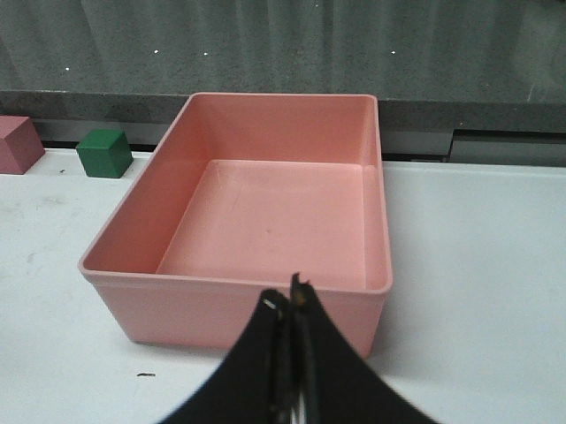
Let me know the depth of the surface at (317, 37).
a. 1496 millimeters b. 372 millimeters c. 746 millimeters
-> c
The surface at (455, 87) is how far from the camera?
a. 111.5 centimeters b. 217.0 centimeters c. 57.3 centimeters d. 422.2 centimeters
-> c
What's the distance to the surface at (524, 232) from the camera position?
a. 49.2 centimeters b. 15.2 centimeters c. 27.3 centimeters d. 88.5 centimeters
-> a
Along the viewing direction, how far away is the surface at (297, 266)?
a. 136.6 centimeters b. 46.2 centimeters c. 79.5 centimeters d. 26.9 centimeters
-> b
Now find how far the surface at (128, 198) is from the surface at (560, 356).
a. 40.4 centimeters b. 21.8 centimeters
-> a
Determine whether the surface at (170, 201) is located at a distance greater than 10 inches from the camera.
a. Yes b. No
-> a
